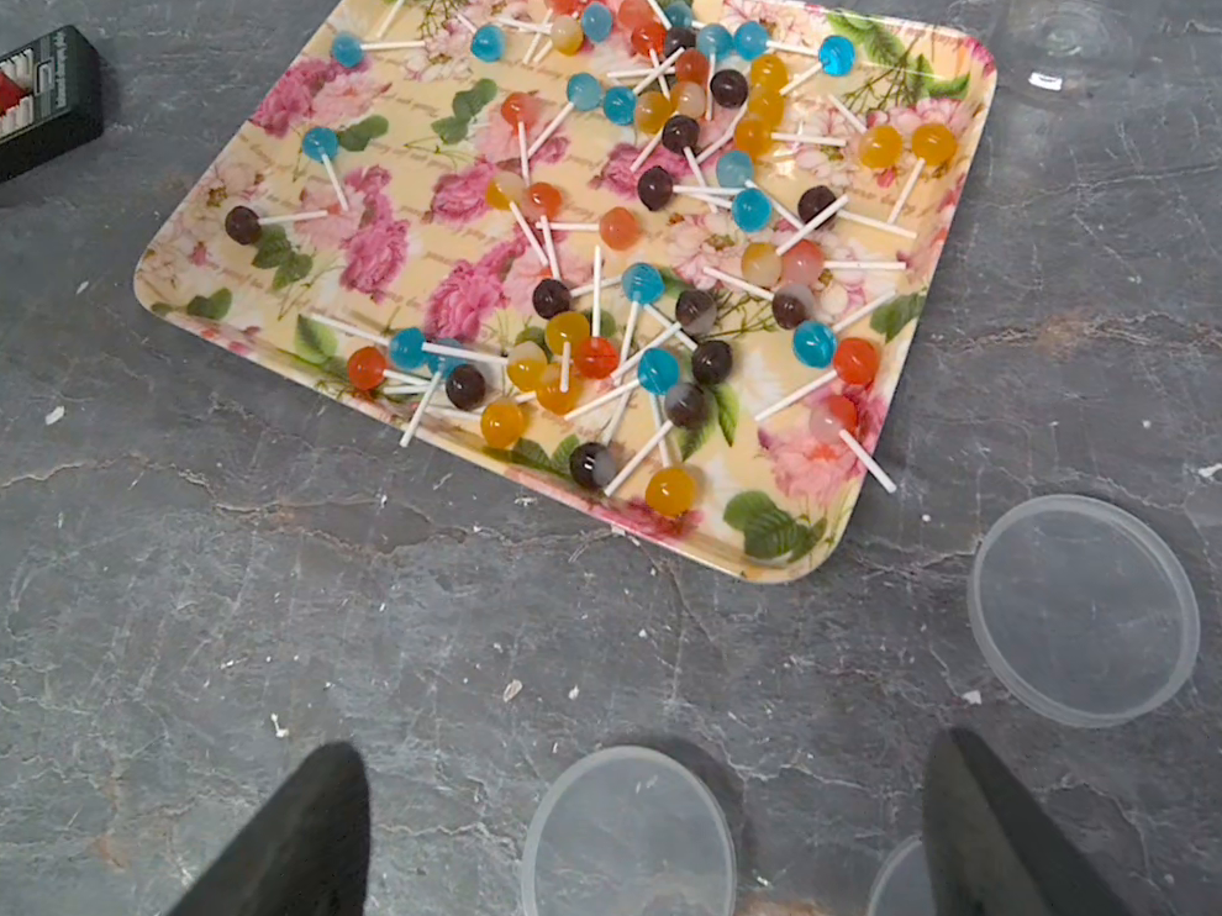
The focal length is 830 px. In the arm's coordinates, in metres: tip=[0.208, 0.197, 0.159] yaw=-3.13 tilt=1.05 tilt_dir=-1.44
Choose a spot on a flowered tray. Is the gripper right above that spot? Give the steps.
Flowered tray: pixel (421, 257)
Spot straight below the gripper: (749, 871)
Error right in the image ≈ -0.117 m
Error up in the image ≈ 0.195 m
Image right, in the arm's axes = (cos(yaw), sin(yaw)) = (cos(-3.13), sin(-3.13)) = (-1.000, -0.012)
Image up, in the arm's axes = (-sin(yaw), cos(yaw)) = (0.012, -1.000)
Move = error right · image right + error up · image up = -0.117 · (-1.000, -0.012) + 0.195 · (0.012, -1.000) = (0.119, -0.194) m
New position = tip + move = (0.208, 0.197) + (0.119, -0.194) = (0.327, 0.003) m
Length of the move = √(0.119² + (-0.194)²) = 0.228 m
Lined up (within 0.02 m)? 0.228 ≥ 0.02, so no
